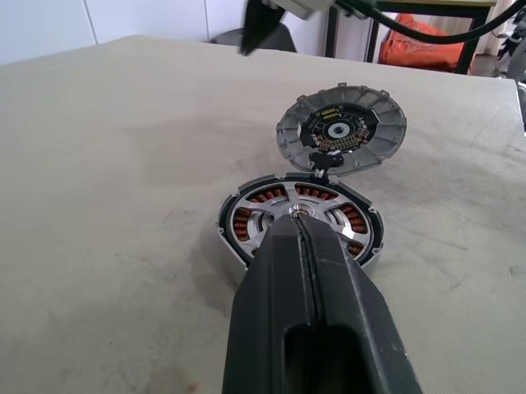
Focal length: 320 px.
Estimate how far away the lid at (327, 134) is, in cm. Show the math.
True span ≈ 9.1 cm
Endpoints: (280, 150), (401, 110)
Span in the image = √((401 − 280)² + (150 − 110)²) = 127 px
Depth = focal length × true span ÷ span in the image = 320 × 9.1 ÷ 127 = 22.9 cm
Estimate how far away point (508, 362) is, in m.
0.144
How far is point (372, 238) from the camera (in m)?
0.175
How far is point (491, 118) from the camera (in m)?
0.374
